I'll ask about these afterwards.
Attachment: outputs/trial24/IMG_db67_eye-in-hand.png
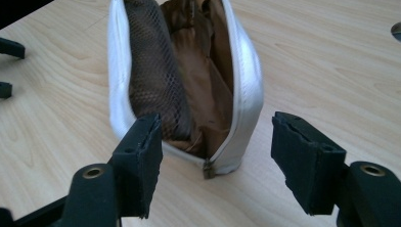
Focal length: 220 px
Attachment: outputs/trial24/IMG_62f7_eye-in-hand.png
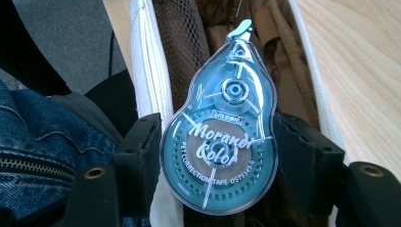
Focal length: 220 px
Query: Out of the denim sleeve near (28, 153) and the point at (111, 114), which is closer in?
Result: The denim sleeve near (28, 153).
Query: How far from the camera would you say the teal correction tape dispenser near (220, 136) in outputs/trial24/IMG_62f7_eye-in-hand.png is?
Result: 8.9 centimetres.
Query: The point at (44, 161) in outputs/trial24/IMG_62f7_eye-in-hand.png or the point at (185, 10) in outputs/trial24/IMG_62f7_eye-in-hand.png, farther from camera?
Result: The point at (185, 10) in outputs/trial24/IMG_62f7_eye-in-hand.png.
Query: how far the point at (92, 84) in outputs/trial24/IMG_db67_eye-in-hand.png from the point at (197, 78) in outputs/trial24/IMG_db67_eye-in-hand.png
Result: 13.9 centimetres.
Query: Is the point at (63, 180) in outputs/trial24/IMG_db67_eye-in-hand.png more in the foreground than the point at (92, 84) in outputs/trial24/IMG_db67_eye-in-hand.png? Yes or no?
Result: Yes.
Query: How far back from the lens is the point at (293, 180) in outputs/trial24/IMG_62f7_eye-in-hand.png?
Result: 8.2 centimetres.
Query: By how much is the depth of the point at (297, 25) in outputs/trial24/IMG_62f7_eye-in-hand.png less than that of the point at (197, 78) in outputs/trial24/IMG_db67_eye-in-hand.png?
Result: 13.8 centimetres.
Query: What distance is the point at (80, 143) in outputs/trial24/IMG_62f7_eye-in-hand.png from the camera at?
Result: 23.5 centimetres.
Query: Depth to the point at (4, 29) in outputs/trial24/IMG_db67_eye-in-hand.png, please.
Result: 39.9 centimetres.
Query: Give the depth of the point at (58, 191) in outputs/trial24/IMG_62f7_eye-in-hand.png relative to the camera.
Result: 15.3 centimetres.
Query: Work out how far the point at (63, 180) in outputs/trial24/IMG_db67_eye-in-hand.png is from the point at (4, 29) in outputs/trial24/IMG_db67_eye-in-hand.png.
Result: 36.5 centimetres.
